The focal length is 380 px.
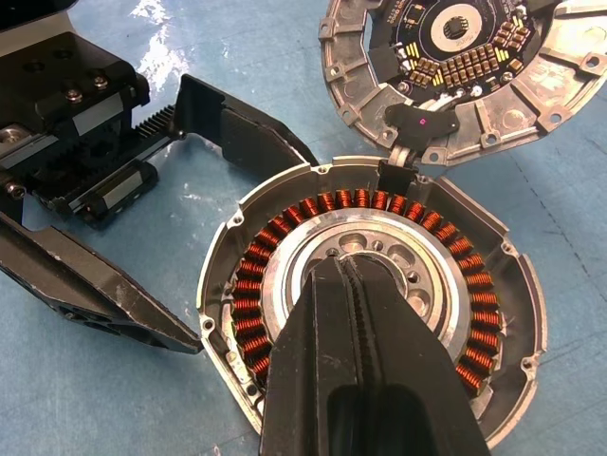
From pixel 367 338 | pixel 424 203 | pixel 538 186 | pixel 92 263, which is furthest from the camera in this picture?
pixel 538 186

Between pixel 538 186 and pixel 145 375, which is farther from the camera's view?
pixel 538 186

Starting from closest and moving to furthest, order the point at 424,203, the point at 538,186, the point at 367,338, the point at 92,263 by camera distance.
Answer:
the point at 367,338 → the point at 92,263 → the point at 424,203 → the point at 538,186

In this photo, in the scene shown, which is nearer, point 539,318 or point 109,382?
point 539,318

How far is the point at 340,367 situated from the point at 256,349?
5.0 centimetres

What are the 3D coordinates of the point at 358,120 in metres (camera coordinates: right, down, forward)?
(0.020, -0.035, 0.123)

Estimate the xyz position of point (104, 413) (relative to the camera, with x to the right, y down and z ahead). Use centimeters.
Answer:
(-6.4, 6.2, 12.4)

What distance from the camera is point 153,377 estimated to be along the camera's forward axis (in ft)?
0.423

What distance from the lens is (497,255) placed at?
11.6cm

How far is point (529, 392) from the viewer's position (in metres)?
0.095

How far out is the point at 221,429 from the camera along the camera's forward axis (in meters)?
0.119

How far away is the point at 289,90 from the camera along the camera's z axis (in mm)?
200

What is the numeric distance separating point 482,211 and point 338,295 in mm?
69

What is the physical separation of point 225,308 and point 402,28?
105mm

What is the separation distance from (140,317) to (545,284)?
0.465ft

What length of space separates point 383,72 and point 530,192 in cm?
9.0

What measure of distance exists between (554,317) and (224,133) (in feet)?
0.477

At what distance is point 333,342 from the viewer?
0.207 ft

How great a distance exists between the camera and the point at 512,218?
15.6cm

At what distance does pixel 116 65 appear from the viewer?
0.131 m

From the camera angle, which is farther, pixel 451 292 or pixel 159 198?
pixel 159 198

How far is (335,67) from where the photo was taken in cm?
12.5

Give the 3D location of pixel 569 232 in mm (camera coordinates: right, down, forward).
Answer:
(111, 2, 152)
